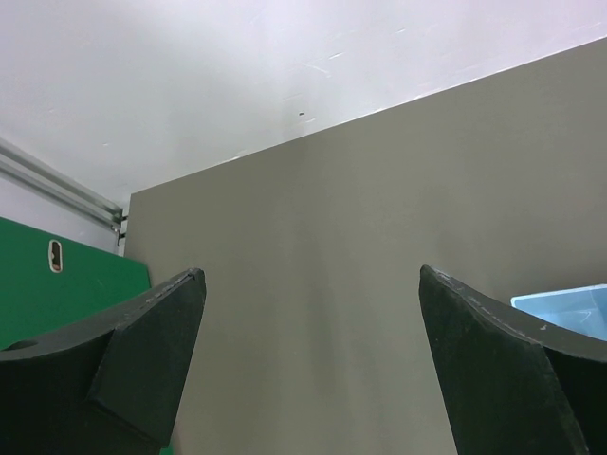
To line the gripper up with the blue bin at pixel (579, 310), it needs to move 22.3 cm right.
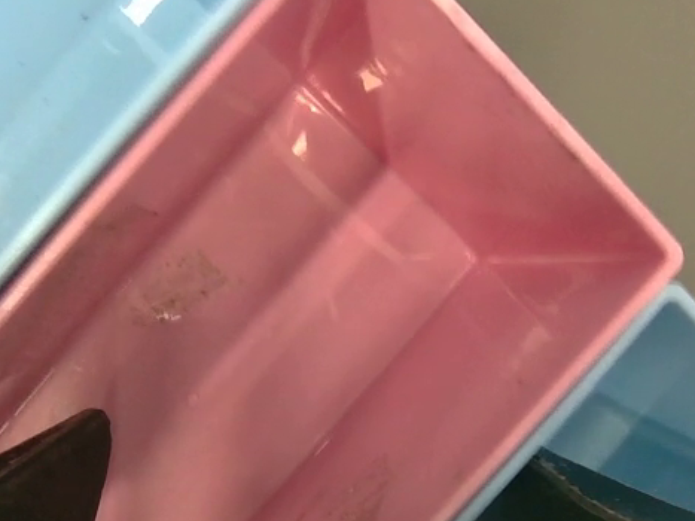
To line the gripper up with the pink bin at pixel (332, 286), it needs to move 1.4 cm right.
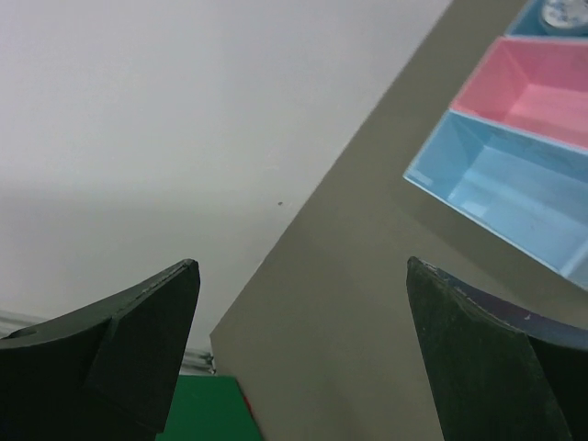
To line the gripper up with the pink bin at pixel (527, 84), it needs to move 22.4 cm right.
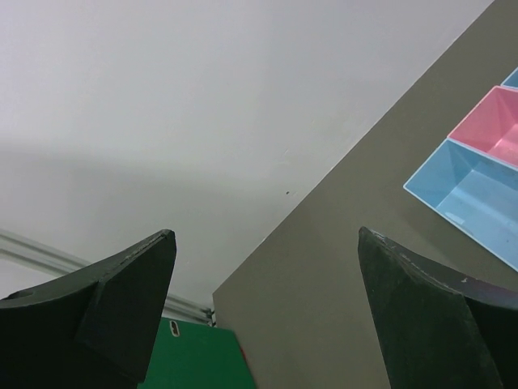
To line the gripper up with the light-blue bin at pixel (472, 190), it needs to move 25.2 cm right.
